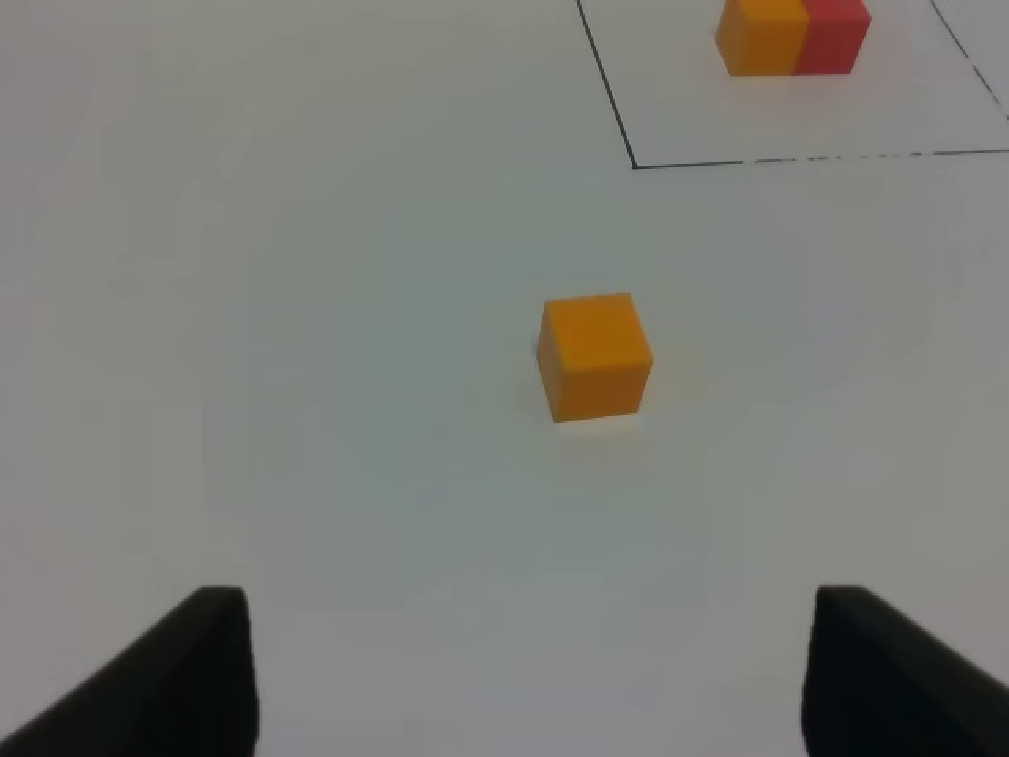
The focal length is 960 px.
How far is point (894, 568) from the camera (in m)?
0.380
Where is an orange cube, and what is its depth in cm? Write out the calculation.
Pixel: (595, 355)
Endpoints: (589, 297), (601, 417)
Apparent size = √((601 − 589)² + (417 − 297)²) = 121 px
True size ≈ 5.2 cm
Depth = focal length × true size ÷ apparent size = 960 × 5.2 ÷ 121 = 41.3 cm
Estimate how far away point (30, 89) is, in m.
0.539
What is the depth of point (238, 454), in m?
0.398
